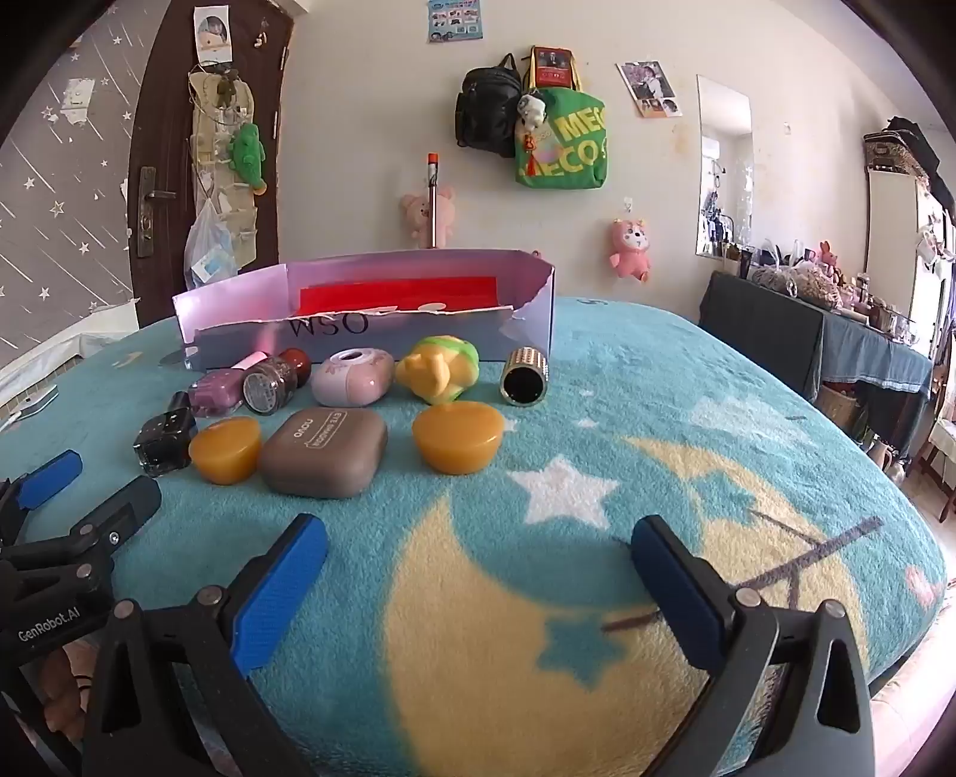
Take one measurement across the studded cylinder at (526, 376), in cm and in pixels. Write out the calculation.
Physical span ~ 2.5 cm
Edge pixels: (502, 371), (548, 381)
Span in pixels = sqrt((548 - 502)**2 + (381 - 371)**2) = 47 px
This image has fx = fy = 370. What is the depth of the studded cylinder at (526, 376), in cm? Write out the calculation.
Distance = focal length * physical span / span in pixels = 370 * 2.5 / 47 = 19.7 cm
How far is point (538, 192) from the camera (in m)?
1.154
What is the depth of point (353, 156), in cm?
109.3
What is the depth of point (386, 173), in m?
1.130
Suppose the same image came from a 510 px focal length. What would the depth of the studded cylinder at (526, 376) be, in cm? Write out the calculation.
Distance = focal length * physical span / span in pixels = 510 * 2.5 / 47 = 27.1 cm
